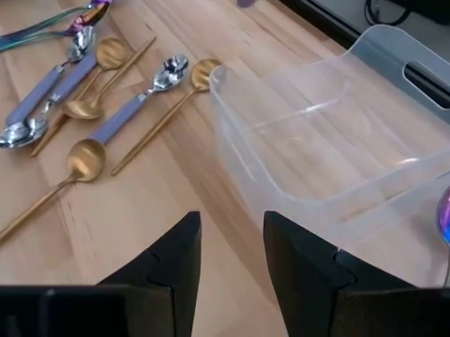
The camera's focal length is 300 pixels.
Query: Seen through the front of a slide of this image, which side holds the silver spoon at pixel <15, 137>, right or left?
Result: left
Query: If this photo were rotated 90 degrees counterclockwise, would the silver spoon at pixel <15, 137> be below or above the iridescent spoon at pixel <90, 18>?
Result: below
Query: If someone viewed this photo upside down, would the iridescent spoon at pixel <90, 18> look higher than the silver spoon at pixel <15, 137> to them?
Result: no
